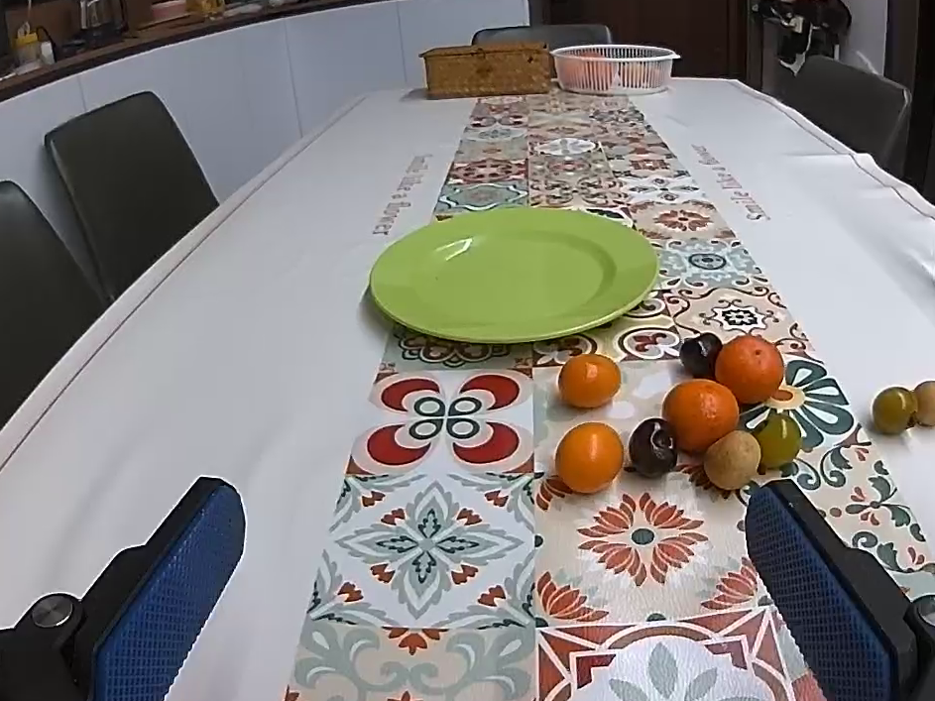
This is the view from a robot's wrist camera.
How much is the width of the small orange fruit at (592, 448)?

Just about 3.3 centimetres.

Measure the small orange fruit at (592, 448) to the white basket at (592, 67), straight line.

They're about 101.2 centimetres apart.

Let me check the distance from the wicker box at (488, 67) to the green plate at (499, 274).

Around 81.5 centimetres.

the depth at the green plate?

Looks like 48.1 centimetres.

